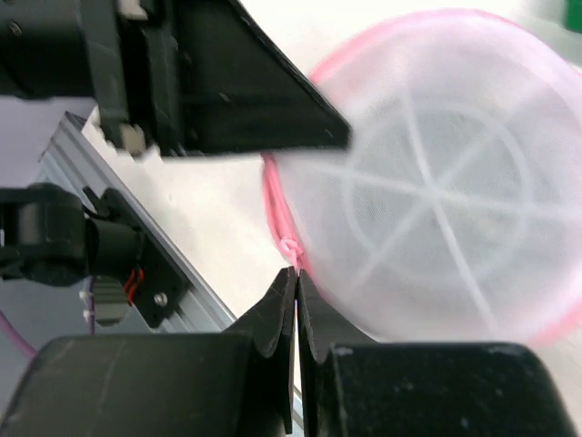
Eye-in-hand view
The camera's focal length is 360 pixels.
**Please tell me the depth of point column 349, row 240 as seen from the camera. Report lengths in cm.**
18

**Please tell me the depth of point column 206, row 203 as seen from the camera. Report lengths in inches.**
16

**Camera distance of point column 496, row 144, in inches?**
7

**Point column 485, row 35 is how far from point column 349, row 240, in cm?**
12

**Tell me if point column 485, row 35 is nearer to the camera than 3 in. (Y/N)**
N

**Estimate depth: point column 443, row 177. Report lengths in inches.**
7

